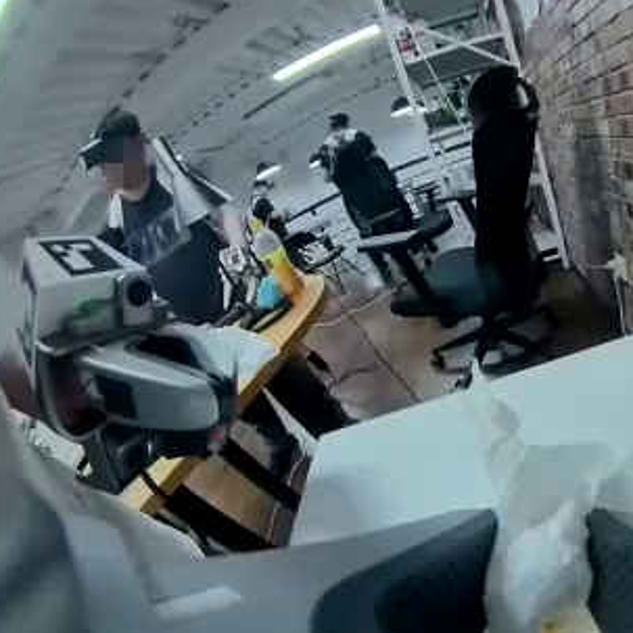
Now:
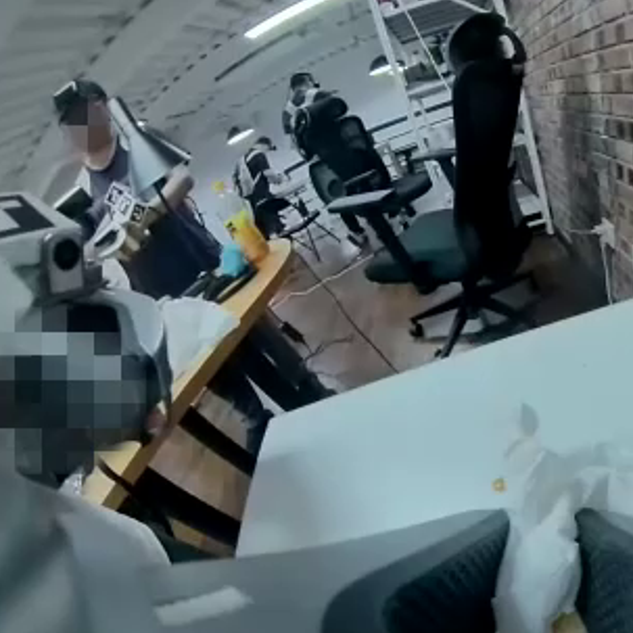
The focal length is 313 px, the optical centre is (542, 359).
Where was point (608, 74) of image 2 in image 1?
[615, 119]
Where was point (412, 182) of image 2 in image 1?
[434, 221]
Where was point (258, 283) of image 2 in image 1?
[295, 315]
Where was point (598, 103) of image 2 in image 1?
[607, 146]
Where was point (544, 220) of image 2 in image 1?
[560, 255]
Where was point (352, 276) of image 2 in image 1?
[376, 309]
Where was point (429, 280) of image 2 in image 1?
[452, 315]
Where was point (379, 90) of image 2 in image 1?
[401, 131]
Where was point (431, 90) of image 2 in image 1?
[451, 134]
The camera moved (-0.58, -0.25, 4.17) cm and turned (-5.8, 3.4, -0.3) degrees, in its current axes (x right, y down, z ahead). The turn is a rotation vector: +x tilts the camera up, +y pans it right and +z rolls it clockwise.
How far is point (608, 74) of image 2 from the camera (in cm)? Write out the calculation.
Match in image 1: (615, 119)
Lens distortion: too large to triangulate
Depth ≈ 65.7 cm
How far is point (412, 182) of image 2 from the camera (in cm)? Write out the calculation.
Match in image 1: (434, 221)
Lens distortion: too large to triangulate
Depth ≈ 189.8 cm
